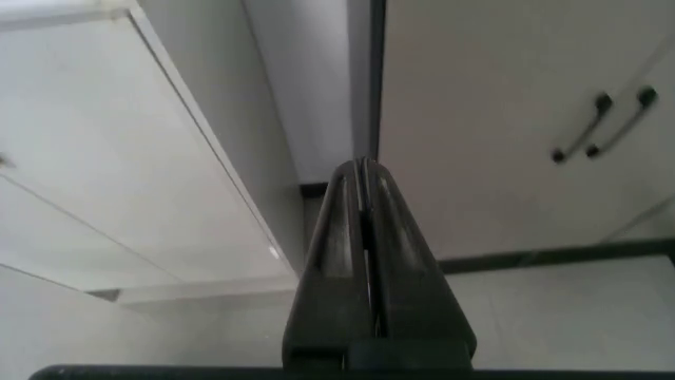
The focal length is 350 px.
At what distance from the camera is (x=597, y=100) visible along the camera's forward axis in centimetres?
42.7
